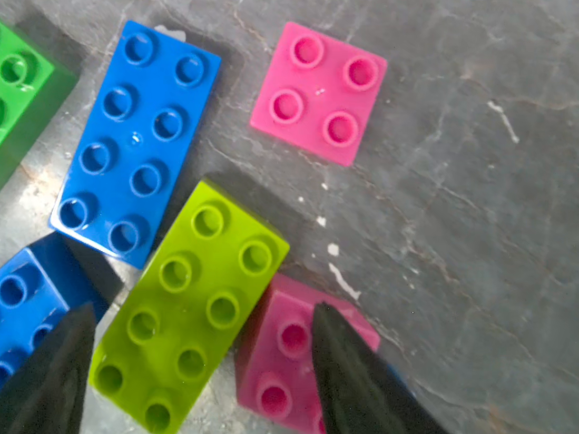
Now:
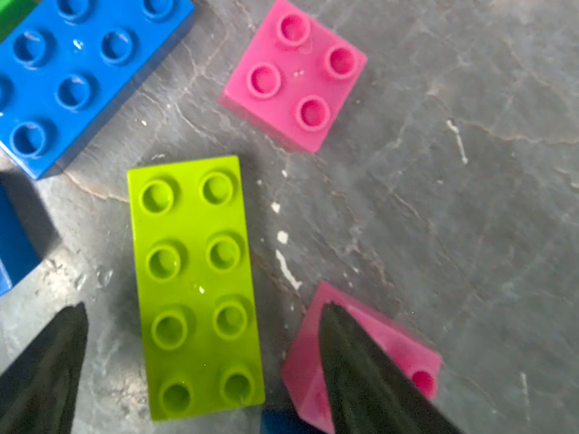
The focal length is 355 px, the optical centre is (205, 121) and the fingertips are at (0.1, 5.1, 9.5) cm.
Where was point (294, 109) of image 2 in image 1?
[321, 128]
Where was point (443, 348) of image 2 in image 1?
[526, 340]
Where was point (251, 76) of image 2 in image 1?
[274, 105]
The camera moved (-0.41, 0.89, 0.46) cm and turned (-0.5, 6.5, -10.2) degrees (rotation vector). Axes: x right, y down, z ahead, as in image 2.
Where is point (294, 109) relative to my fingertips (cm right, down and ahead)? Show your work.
In image 1: (321, 128)
Lens distortion: small
Corrected for the turn = (321, 128) rotated by (0.5, -6.5, 10.2) degrees = (275, 141)
Parallax in y = 141 - 109 = 32 px
Pixels from centre = 141 - 121 = 20 px
Depth = (focal length · move down - pixels from centre · move ahead) / parallax = (355 · 0.89 - 20 · 0.46) / 32 = (315.95 - 9.2) / 32 = 306.75 / 32 = 9.6 cm
Right of the camera = (x - centre x) · depth / focal length = (294 - 205) · 9.6 / 355 = 2.4 cm
Down from the camera = (y - centre y) · depth / focal length = (109 - 121) · 9.6 / 355 = -0.3 cm
From the fingertips = (right, down, depth) - fingertips = (2.4, -0.3, 9.6) - (0.1, 5.1, 9.5) = (2.3, -5.4, 0.1) cm
Between the fingers? no
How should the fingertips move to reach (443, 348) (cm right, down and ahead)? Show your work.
In image 1: (526, 340)
Lens distortion: small, but non-square pixels can throw off triangulation
Estimated depth ≈ 12.1 cm
Right of the camera ≈ 8.1 cm
Down from the camera ≈ 7.2 cm
From the fingertips = (right, down, depth) - fingertips = (8.1, 7.2, 12.1) - (0.1, 5.1, 9.5) = (8.0, 2.1, 2.6) cm
Between the fingers? no
